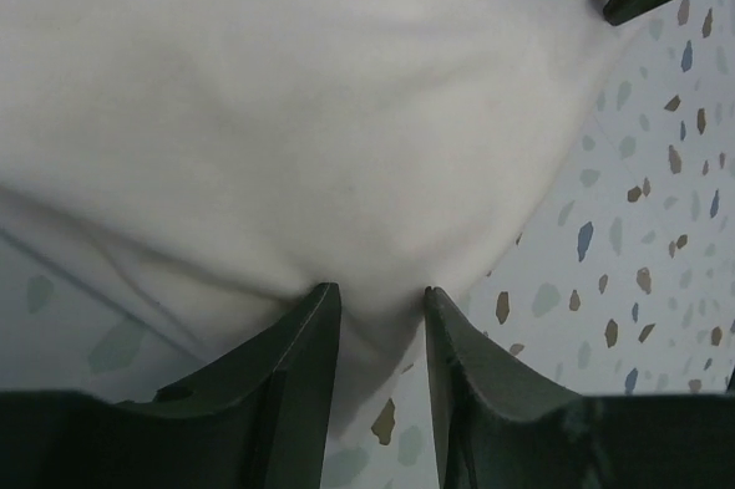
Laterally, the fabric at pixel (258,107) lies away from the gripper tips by 3.1 centimeters left.
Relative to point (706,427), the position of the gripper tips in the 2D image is higher.
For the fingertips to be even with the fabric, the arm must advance 2.6 centimeters.
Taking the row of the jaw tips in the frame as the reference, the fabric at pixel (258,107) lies above it.
